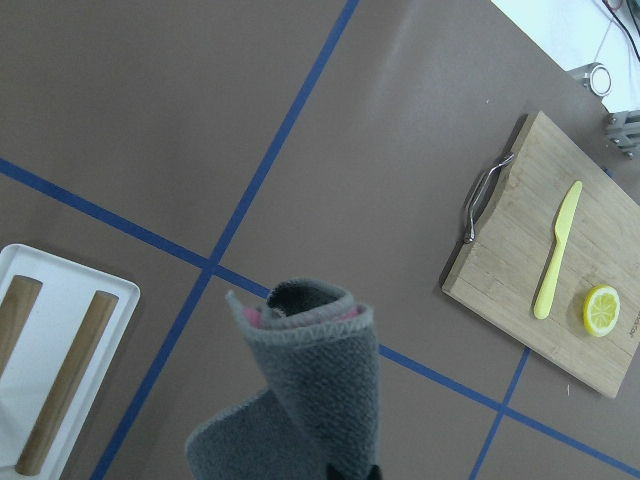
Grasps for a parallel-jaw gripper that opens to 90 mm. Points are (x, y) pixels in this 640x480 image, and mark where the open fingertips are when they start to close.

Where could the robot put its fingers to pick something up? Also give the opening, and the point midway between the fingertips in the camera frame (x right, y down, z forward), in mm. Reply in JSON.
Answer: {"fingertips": [[586, 341], [600, 277]], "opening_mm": 85, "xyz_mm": [347, 85, 590]}

